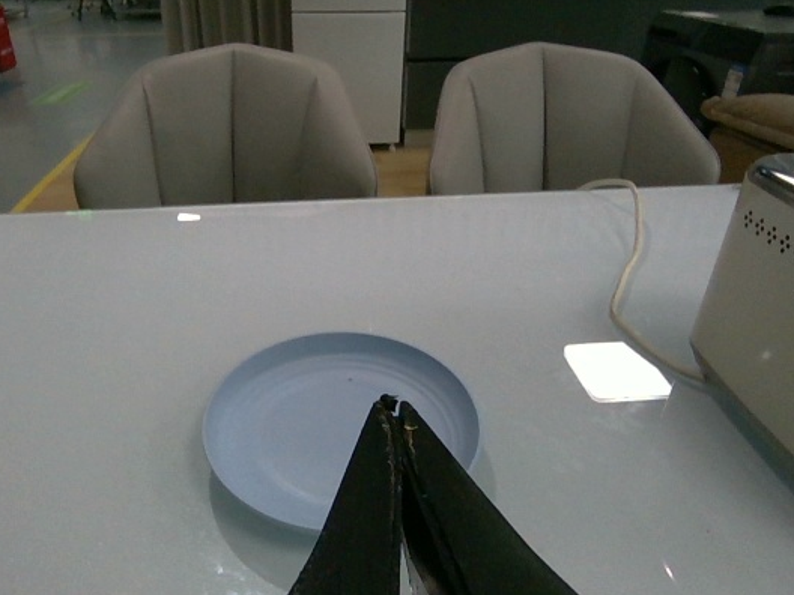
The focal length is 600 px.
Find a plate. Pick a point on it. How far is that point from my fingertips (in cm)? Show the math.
Where the fingertips would meet: at (375, 400), depth ~ 10.2 cm
Plate: at (293, 416), depth ~ 46.1 cm
Forward = object depth - fingertip depth = 46.1 - 10.2 = 35.9 cm
Right of the fingertips ~ -3.1 cm
Down from the fingertips ~ 8.9 cm
Straight-line distance = sqrt(forward**2 + right**2 + down**2) = sqrt(35.9**2 + (-3.1)**2 + 8.9**2) = 37.1 cm
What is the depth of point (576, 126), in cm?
100.3
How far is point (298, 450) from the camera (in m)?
0.432
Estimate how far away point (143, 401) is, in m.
0.484
